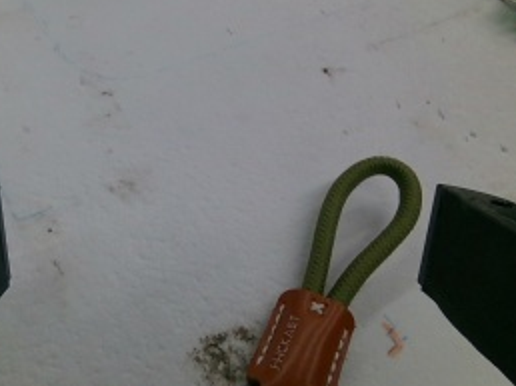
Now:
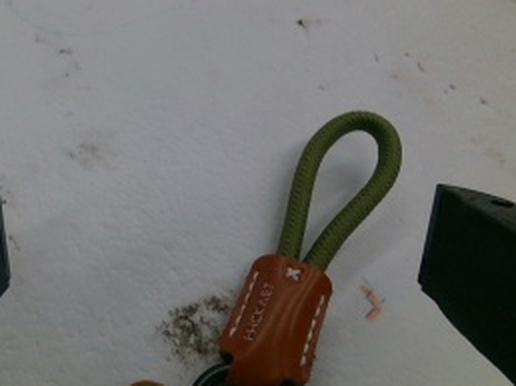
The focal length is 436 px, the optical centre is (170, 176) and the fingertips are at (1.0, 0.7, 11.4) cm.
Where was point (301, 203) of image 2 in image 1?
[325, 240]
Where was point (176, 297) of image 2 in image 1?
[206, 325]
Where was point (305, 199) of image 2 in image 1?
[329, 237]
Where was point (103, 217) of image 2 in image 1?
[139, 247]
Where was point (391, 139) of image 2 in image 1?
[411, 183]
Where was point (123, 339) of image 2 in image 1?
[156, 362]
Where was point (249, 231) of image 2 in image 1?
[275, 266]
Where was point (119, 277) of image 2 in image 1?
[154, 304]
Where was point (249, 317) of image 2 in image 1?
[275, 346]
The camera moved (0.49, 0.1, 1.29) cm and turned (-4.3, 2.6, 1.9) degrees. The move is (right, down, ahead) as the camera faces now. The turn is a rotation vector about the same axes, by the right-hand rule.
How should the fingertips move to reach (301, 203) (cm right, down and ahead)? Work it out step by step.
In image 1: (325, 240)
Lens distortion: small
With the camera's turn undone = (325, 240) rotated by (4.3, -2.6, -1.9) degrees = (303, 201)
Parallax in x = 303 − 301 = 2 px, too small to triangulate
Estimated depth ≈ 14.7 cm
Right of the camera = (x − centre x) × depth / focal length = (301 − 170) × 14.7 / 436 = 4.4 cm
Down from the camera = (y − centre y) × depth / focal length = (203 − 176) × 14.7 / 436 = 0.9 cm
Offset = (right, down, depth) − fingertips = (4.4, 0.9, 14.7) − (1.0, 0.7, 11.4) = (3.4, 0.2, 3.3) cm
If I closed now, would that point be between the fingertips? no
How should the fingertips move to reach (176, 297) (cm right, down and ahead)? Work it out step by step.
In image 1: (206, 325)
Lens distortion: small
With the camera's turn undone = (206, 325) rotated by (4.3, -2.6, -1.9) degrees = (190, 288)
Parallax in x = 190 − 176 = 14 px
Pixels from centre = 190 − 170 = 20 px
Depth = (focal length × move right − pixels from centre × move ahead) / parallax = (436 × 0.49 − 20 × 1.29) / 14 = (213.64 − 25.8) / 14 = 187.84 / 14 = 13.4 cm
Right of the camera = (x − centre x) × depth / focal length = (176 − 170) × 13.4 / 436 = 0.2 cm
Down from the camera = (y − centre y) × depth / focal length = (297 − 176) × 13.4 / 436 = 3.7 cm
Offset = (right, down, depth) − fingertips = (0.2, 3.7, 13.4) − (1.0, 0.7, 11.4) = (-0.8, 3.0, 2.0) cm
If I closed now, would that point be between the fingertips? no
